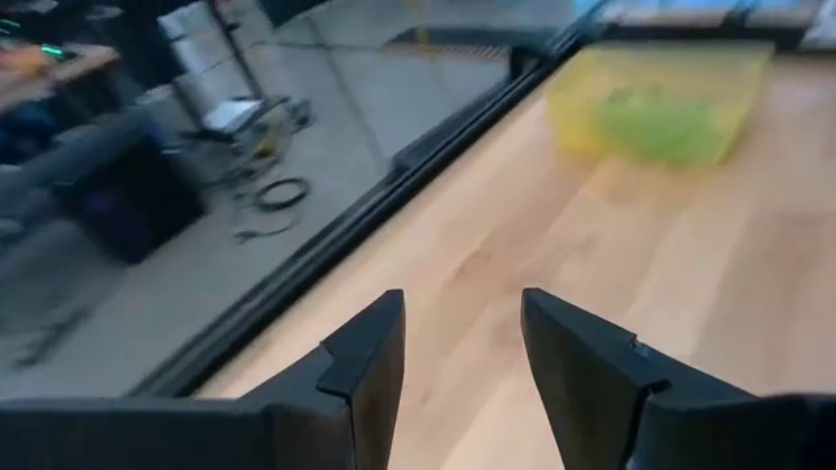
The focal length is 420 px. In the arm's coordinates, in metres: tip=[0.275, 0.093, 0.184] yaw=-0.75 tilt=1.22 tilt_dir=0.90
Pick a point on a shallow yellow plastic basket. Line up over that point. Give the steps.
Shallow yellow plastic basket: at (651, 119)
Where the gripper would land: below the image
Error right in the image: about 0.186 m
Error up in the image: about 0.310 m
Image right, in the arm's axes = (cos(yaw), sin(yaw)) = (cos(-0.75), sin(-0.75)) = (0.732, -0.682)
Image up, in the arm's axes = (-sin(yaw), cos(yaw)) = (0.682, 0.732)
Move = error right * image right + error up * image up = 0.186 * (0.732, -0.682) + 0.310 * (0.682, 0.732) = (0.348, 0.100) m
Target = tip + move = (0.275, 0.093) + (0.348, 0.100) = (0.623, 0.193) m
Length of the move = sqrt(0.348^2 + 0.100^2) = 0.362 m
Lined up before moving (within 0.02 m)? 0.362 >= 0.02, so no
